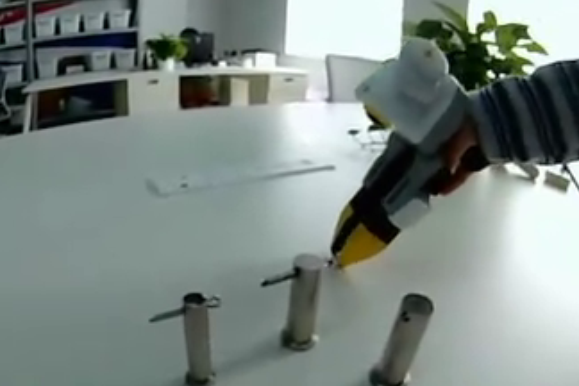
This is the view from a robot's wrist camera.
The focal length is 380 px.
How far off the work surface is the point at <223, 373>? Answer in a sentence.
Its height is 0.0 inches.
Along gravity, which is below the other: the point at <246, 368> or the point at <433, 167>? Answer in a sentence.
It's the point at <246, 368>.
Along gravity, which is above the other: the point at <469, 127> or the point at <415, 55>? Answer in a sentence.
It's the point at <415, 55>.
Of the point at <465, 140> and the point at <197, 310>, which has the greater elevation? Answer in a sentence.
The point at <465, 140> is higher.
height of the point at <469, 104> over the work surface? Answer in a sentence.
It's 6.4 inches up.
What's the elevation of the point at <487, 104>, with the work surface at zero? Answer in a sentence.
Its height is 6.5 inches.
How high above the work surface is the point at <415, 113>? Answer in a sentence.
It's 5.8 inches up.
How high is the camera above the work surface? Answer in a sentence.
It's 7.2 inches up.
